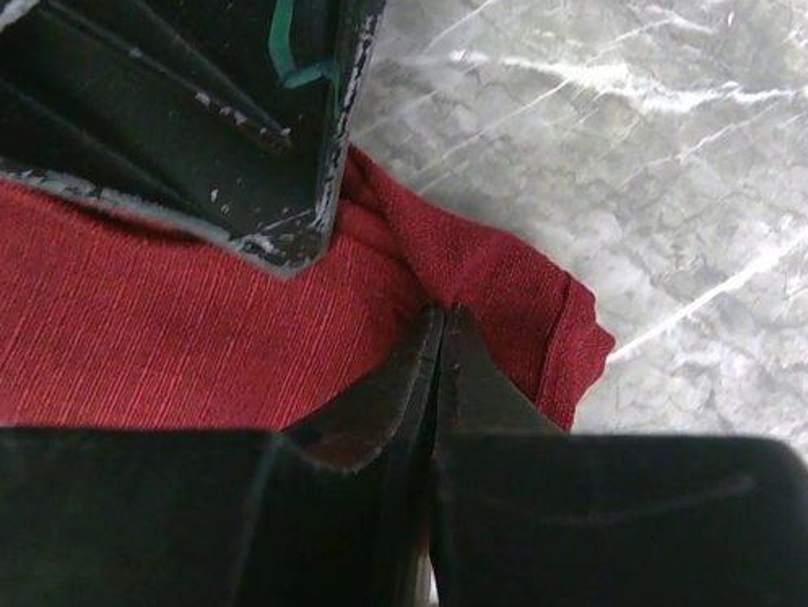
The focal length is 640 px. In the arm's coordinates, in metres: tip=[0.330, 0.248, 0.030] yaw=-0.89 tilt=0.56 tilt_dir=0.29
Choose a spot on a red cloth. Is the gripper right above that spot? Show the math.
Red cloth: at (85, 318)
Going straight down, the gripper lands at: (435, 299)
Gap right in the picture ≈ -0.079 m
Gap up in the picture ≈ 0.005 m, ignoring height (the point only appears below the landing spot because of the viewpoint)
Picture right, in the arm's axes = (cos(yaw), sin(yaw)) = (cos(-0.89), sin(-0.89)) = (0.629, -0.777)
Picture up, in the arm's axes = (-sin(yaw), cos(yaw)) = (0.777, 0.629)
Move = gap right · picture right + gap up · picture up = -0.079 · (0.629, -0.777) + 0.005 · (0.777, 0.629) = (-0.046, 0.065) m
Goal = tip + move = (0.330, 0.248) + (-0.046, 0.065) = (0.284, 0.313) m
Distance to move = √((-0.046)² + 0.065²) = 0.080 m
Lined up (within 0.02 m)? 0.080 ≥ 0.02, so no
